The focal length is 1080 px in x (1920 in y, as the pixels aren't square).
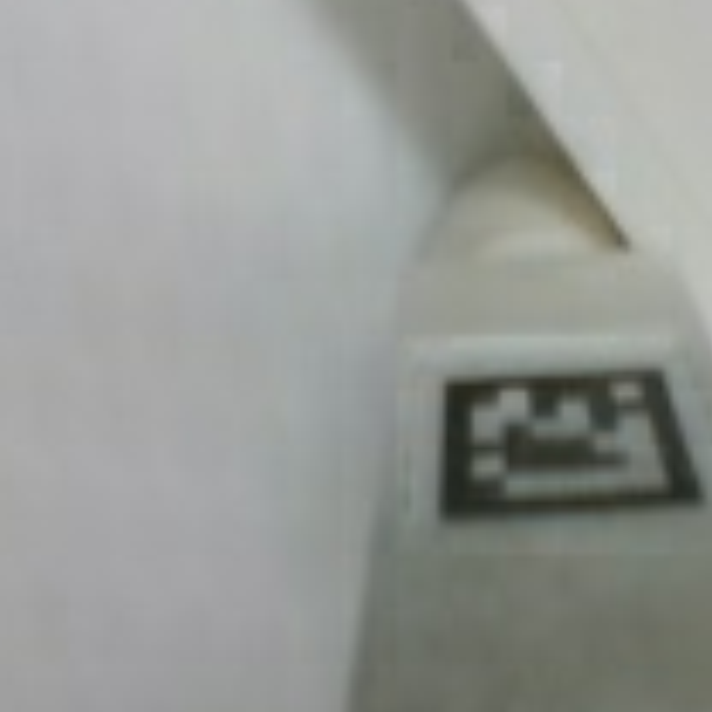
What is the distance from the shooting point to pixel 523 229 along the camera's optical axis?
0.126 metres

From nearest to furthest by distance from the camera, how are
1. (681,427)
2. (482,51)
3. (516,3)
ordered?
1. (681,427)
2. (516,3)
3. (482,51)

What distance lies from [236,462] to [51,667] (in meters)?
0.033

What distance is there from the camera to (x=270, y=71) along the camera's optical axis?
0.483 ft

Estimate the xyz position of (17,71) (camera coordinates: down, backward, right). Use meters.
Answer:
(-0.021, -0.152, -0.044)

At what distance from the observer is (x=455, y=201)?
0.143 metres

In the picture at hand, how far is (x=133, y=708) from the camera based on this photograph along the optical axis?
6.50 inches

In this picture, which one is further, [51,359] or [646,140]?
[51,359]

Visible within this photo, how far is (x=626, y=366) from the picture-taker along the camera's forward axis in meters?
0.089

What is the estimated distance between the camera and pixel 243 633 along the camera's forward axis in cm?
16.1

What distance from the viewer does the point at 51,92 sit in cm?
15.2

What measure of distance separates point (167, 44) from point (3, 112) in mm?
23

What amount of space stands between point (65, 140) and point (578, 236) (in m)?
0.070

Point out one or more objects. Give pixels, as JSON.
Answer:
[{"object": "leg", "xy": [585, 640]}]

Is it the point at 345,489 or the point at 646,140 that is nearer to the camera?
the point at 646,140

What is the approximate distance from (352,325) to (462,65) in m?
0.025

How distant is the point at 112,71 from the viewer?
150 mm

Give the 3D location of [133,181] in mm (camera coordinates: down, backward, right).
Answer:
(-13, -152, -29)
